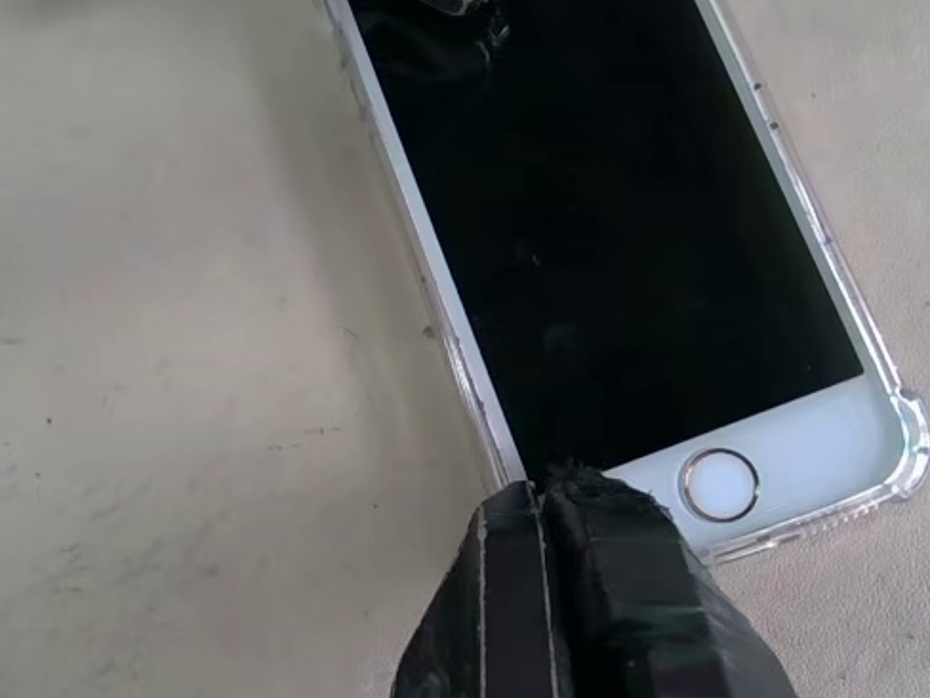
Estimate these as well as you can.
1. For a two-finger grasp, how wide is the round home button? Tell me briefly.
In reality, the round home button is 1.0 centimetres wide.
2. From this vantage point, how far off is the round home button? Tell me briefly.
The range from the camera to the round home button is 10.5 centimetres.
